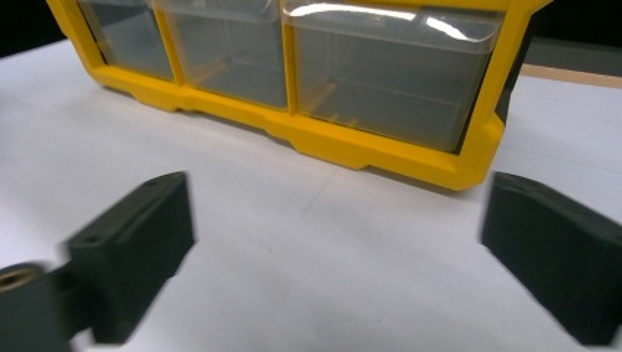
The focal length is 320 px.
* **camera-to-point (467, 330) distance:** 14.6 cm
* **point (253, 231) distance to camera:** 19.5 cm
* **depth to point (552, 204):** 7.2 cm
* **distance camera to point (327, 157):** 23.5 cm
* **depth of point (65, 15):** 30.2 cm
